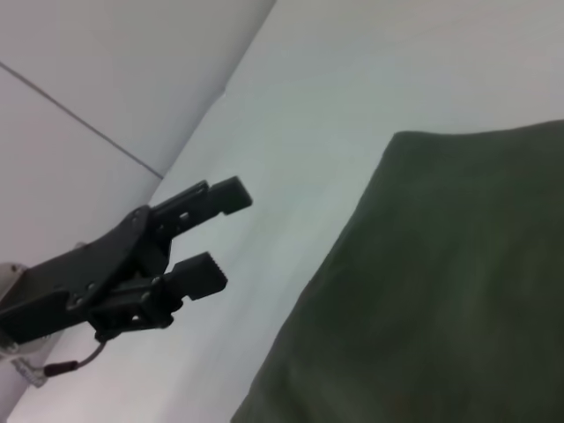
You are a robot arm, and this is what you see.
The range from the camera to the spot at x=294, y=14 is 0.766 m.
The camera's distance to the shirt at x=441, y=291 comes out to 0.299 m.
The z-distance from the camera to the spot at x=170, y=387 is 0.458 m.
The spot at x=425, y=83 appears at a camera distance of 0.434 m.
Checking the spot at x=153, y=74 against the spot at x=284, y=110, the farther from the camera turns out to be the spot at x=153, y=74.
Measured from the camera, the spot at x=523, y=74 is 0.356 m away.
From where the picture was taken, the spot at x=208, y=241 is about 0.565 m away.
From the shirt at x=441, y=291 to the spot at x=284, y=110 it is 0.360 m.
